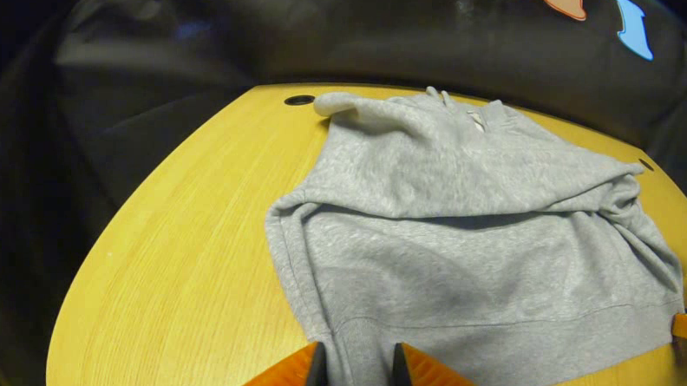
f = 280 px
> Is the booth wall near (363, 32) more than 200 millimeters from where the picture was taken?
Yes.
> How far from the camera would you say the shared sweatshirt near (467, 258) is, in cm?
17.1 centimeters.
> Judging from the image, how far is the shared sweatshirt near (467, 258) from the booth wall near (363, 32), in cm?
46.8 centimeters.
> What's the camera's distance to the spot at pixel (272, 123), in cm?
37.0 centimeters.
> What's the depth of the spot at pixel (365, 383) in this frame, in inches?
4.1 inches.
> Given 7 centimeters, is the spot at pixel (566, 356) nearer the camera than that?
No.
